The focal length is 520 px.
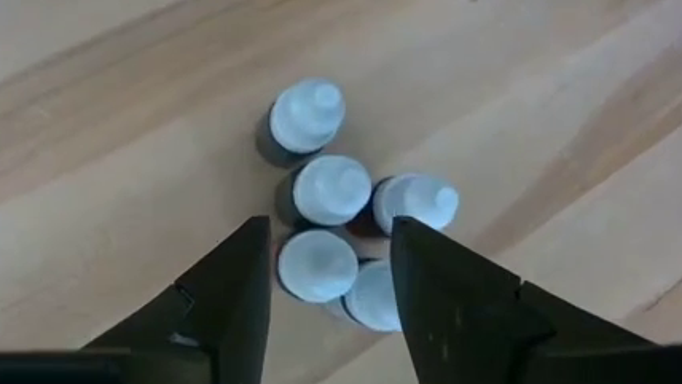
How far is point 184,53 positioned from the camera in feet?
0.511

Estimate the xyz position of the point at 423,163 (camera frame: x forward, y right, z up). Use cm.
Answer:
(17.8, 2.7, 1.0)

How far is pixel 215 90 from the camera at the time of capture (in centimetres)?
15.8

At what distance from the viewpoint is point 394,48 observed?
180mm

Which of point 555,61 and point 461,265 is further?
point 555,61

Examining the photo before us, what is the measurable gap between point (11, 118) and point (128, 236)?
0.047 metres

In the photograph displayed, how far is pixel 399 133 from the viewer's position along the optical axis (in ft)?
0.579

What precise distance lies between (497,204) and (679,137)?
0.089 metres

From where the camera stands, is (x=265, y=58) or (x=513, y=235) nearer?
(x=265, y=58)

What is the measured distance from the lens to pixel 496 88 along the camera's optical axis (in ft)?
0.627

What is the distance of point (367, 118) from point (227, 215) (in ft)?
0.185

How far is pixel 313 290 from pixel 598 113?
13.9 centimetres

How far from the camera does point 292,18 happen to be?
0.554 ft

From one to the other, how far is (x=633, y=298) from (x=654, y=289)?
0.033ft

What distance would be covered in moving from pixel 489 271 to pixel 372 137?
9.6 cm

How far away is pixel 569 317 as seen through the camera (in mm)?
70

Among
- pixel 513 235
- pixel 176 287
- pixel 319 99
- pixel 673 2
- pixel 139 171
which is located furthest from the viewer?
pixel 673 2

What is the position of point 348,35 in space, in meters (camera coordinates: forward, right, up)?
(0.175, 0.002, 0.053)

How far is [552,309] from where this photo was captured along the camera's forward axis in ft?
0.234

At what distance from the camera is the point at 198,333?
62 millimetres

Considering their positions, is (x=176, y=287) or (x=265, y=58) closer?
(x=176, y=287)

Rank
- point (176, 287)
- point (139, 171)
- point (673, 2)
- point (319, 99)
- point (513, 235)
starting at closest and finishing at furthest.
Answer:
point (176, 287) < point (319, 99) < point (139, 171) < point (513, 235) < point (673, 2)

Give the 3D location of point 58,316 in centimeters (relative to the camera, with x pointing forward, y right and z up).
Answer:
(13.6, -7.7, -3.4)
